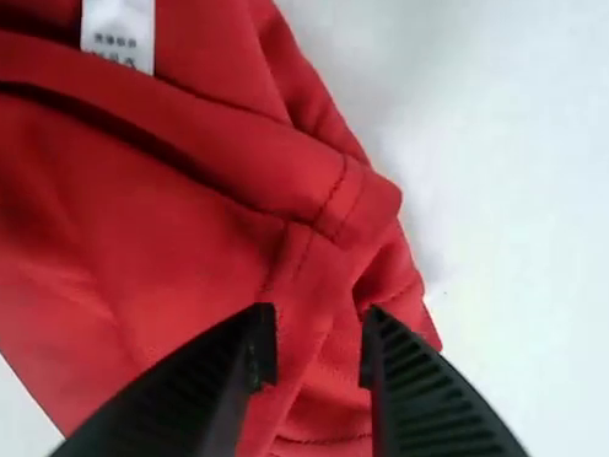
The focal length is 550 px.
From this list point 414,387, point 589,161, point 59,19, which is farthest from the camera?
point 589,161

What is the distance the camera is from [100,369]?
0.16 m

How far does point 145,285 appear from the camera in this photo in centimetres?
13.9

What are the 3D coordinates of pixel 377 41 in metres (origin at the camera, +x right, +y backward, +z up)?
(0.019, -0.148, 0.049)

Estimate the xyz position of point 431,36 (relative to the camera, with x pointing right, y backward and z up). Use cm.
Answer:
(3.3, -14.8, 5.1)

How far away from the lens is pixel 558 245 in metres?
0.17

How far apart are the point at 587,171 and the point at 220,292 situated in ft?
0.36

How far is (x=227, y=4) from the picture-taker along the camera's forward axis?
13.1 cm

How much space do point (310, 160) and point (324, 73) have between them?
2.8 centimetres

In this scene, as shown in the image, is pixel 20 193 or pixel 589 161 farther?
pixel 589 161

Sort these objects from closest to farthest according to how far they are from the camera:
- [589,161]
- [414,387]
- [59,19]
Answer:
1. [414,387]
2. [59,19]
3. [589,161]

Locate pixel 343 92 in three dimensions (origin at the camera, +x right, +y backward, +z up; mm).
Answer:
(11, -153, 37)

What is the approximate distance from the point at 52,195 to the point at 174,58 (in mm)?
44

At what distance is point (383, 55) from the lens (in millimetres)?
149

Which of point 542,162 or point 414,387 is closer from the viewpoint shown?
point 414,387

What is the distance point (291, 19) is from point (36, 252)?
0.09 metres

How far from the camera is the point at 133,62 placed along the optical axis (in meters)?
0.13

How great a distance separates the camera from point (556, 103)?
154 mm

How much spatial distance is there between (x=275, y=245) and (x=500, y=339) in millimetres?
90

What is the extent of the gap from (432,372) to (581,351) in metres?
0.11

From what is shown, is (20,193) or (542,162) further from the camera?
(542,162)

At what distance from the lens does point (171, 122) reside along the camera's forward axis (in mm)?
134

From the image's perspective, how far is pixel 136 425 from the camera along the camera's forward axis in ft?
0.29
